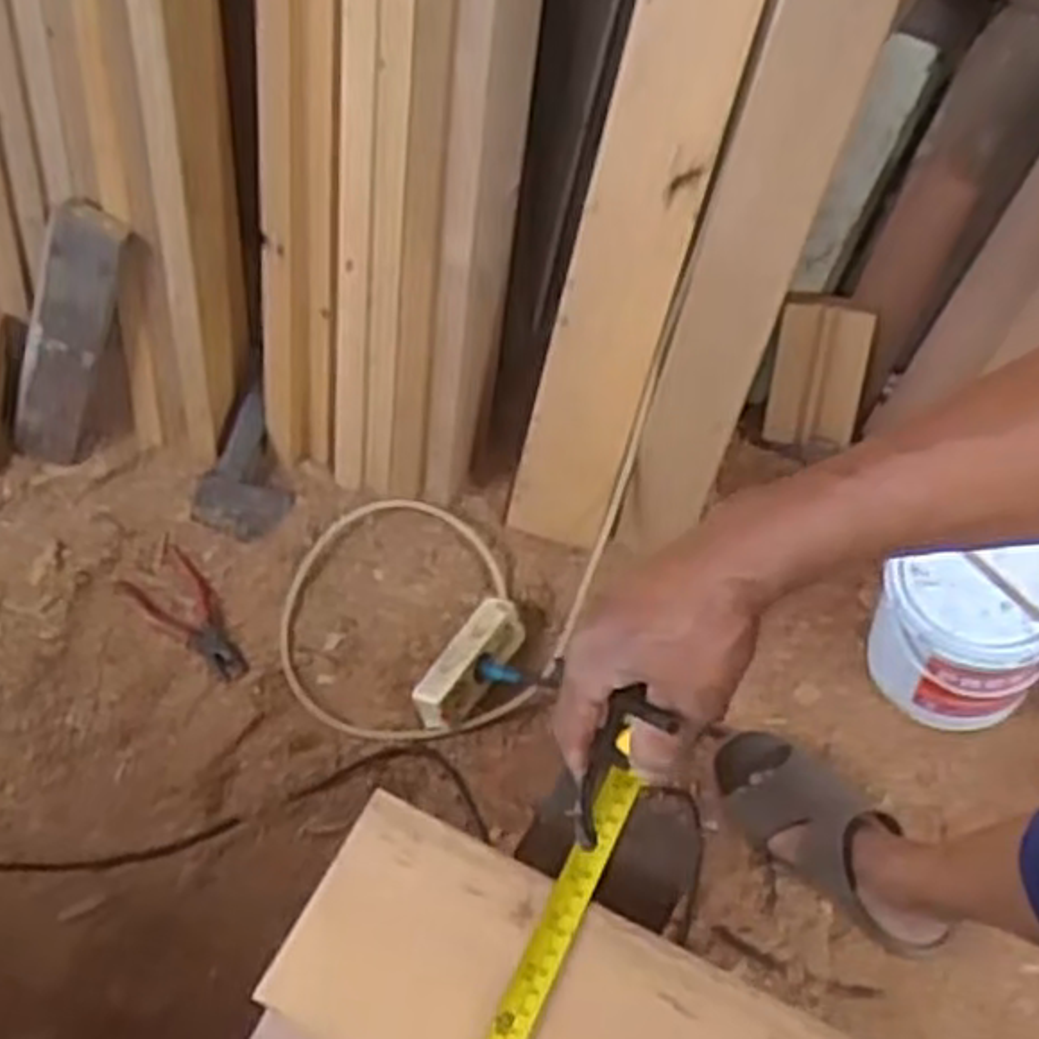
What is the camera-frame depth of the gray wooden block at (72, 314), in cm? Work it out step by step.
Edges: (91, 200), (44, 461)
Actual size parallel to the image plane ≈ 30.4 cm
Size in the image = √((91 - 44)² + (461 - 200)²) = 265 px
Focal length ≈ 1200 px
Depth = focal length · actual size / size in the image = 1200 · 30.4 / 265 = 137.7 cm
